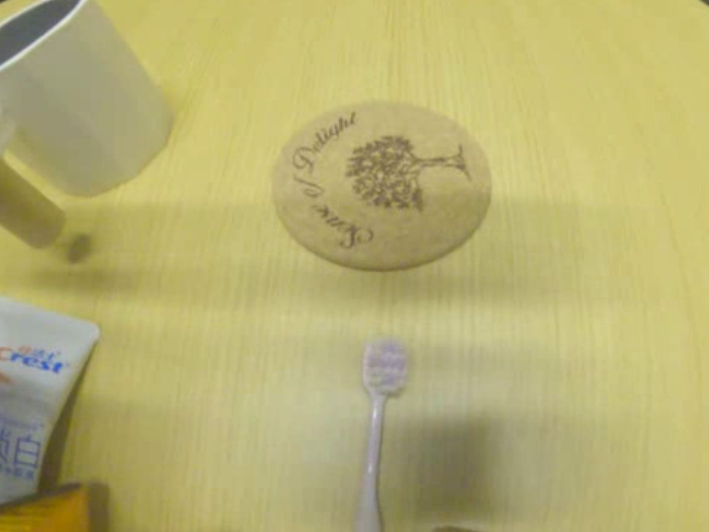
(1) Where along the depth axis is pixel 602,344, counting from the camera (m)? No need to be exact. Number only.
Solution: 0.17
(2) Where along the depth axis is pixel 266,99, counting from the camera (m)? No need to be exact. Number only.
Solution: 0.23
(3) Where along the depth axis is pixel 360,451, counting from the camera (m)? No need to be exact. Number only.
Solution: 0.16
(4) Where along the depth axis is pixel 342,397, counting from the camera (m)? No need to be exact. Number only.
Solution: 0.16
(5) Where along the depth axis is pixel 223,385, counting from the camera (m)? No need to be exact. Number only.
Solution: 0.17
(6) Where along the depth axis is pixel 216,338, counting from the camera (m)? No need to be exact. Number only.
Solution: 0.18
